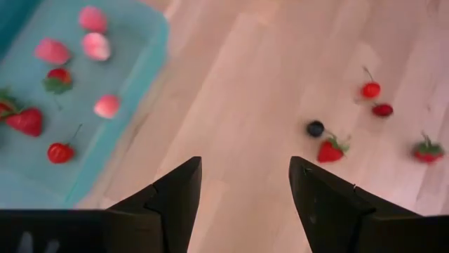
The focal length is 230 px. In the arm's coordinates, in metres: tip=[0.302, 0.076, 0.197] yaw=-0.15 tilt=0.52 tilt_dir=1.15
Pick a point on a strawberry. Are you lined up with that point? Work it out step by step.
Strawberry: at (25, 121)
Where the gripper would land: (211, 165)
Gap right in the picture: about -0.226 m
Gap up in the picture: about 0.051 m
Picture right, in the arm's axes = (cos(yaw), sin(yaw)) = (cos(-0.15), sin(-0.15)) = (0.989, -0.149)
Picture up, in the arm's axes = (-sin(yaw), cos(yaw)) = (0.149, 0.989)
Move = gap right * picture right + gap up * picture up = -0.226 * (0.989, -0.149) + 0.051 * (0.149, 0.989) = (-0.216, 0.084) m
Target = tip + move = (0.302, 0.076) + (-0.216, 0.084) = (0.086, 0.160) m
Distance to move = sqrt((-0.216)^2 + 0.084^2) = 0.232 m
Lined up (within 0.02 m)? 0.232 >= 0.02, so no
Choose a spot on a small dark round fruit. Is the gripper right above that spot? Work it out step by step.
Small dark round fruit: at (316, 126)
Where the gripper would land: (211, 165)
Gap right in the picture: about 0.147 m
Gap up in the picture: about 0.055 m
Picture right, in the arm's axes = (cos(yaw), sin(yaw)) = (cos(-0.15), sin(-0.15)) = (0.989, -0.149)
Picture up, in the arm's axes = (-sin(yaw), cos(yaw)) = (0.149, 0.989)
Move = gap right * picture right + gap up * picture up = 0.147 * (0.989, -0.149) + 0.055 * (0.149, 0.989) = (0.154, 0.032) m
Target = tip + move = (0.302, 0.076) + (0.154, 0.032) = (0.456, 0.108) m
Distance to move = sqrt(0.154^2 + 0.032^2) = 0.157 m
Lined up (within 0.02 m)? 0.157 >= 0.02, so no
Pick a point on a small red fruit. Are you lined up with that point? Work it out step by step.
Small red fruit: at (382, 109)
Where the gripper would land: (211, 165)
Gap right in the picture: about 0.259 m
Gap up in the picture: about 0.085 m
Picture right, in the arm's axes = (cos(yaw), sin(yaw)) = (cos(-0.15), sin(-0.15)) = (0.989, -0.149)
Picture up, in the arm's axes = (-sin(yaw), cos(yaw)) = (0.149, 0.989)
Move = gap right * picture right + gap up * picture up = 0.259 * (0.989, -0.149) + 0.085 * (0.149, 0.989) = (0.269, 0.045) m
Target = tip + move = (0.302, 0.076) + (0.269, 0.045) = (0.571, 0.121) m
Distance to move = sqrt(0.269^2 + 0.045^2) = 0.273 m
Lined up (within 0.02 m)? 0.273 >= 0.02, so no
